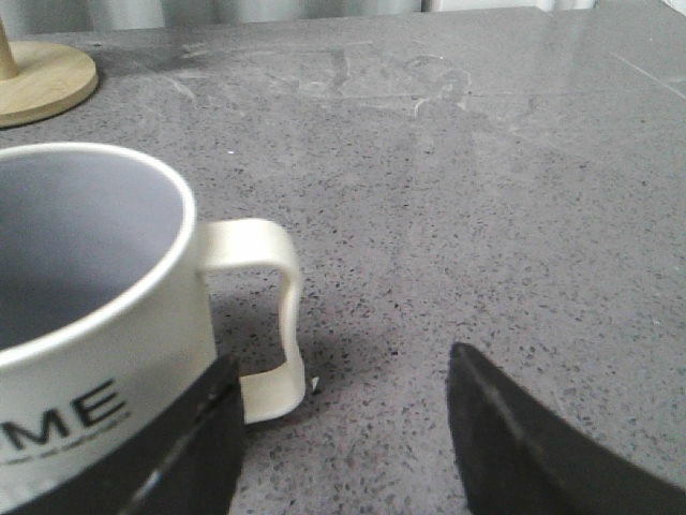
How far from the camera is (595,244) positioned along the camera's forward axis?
27.2cm

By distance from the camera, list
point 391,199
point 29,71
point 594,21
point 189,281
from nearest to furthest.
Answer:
point 189,281 → point 391,199 → point 29,71 → point 594,21

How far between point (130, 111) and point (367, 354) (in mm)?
265

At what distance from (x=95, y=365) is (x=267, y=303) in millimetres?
130

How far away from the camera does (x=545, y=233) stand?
0.914ft

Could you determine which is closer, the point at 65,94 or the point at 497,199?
the point at 497,199

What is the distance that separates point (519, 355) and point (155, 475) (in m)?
0.177

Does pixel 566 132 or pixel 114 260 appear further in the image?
pixel 566 132

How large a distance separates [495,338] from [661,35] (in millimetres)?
458

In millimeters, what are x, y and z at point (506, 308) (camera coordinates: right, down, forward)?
(75, 28, 237)

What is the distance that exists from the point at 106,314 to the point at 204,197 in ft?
0.656

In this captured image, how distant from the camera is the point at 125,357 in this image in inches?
4.41

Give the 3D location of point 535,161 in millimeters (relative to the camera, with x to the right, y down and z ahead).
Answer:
(123, -53, 334)

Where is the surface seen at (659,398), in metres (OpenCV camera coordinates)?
(0.122, 0.058, 0.202)

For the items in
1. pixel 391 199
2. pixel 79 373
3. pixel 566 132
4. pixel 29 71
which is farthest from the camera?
pixel 29 71

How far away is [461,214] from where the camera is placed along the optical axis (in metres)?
0.290

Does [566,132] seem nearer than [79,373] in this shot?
No

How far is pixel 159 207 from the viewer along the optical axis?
151 millimetres

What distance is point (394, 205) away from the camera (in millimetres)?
295

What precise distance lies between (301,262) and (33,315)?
0.383ft

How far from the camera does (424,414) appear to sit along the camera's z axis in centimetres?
19.5

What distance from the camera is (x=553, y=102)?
15.75 inches

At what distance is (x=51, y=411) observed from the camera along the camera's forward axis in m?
0.107
